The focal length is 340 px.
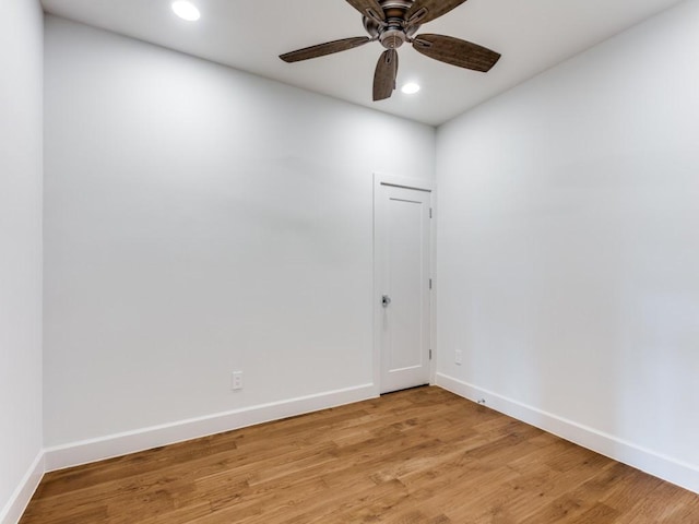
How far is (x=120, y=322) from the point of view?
7.60ft

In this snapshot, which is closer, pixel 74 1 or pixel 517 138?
pixel 74 1

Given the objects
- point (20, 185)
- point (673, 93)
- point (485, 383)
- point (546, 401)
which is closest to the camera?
point (20, 185)

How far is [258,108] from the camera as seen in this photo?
9.31ft

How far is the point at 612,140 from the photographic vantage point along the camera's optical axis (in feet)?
7.69

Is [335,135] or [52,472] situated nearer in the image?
[52,472]

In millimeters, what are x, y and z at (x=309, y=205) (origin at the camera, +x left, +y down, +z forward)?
(356, -502, 3039)

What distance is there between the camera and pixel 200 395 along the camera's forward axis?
101 inches

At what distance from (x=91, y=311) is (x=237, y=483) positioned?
4.73 ft

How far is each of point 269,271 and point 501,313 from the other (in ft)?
6.89

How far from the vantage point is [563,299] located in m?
2.62

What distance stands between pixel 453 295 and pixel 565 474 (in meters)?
1.77

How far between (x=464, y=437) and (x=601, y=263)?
1608 mm

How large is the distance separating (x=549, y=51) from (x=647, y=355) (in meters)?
2.20

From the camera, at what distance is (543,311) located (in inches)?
109

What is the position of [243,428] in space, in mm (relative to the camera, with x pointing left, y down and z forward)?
(845, 1321, 2703)

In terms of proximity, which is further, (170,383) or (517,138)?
(517,138)

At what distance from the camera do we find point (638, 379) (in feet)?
7.23

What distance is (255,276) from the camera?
9.13ft

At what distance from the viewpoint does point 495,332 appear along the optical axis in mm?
3137

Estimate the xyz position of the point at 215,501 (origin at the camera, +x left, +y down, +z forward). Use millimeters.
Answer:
(728, 1305, 1855)

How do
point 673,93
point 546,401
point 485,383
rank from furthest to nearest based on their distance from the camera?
point 485,383, point 546,401, point 673,93

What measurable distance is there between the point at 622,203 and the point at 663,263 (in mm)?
458
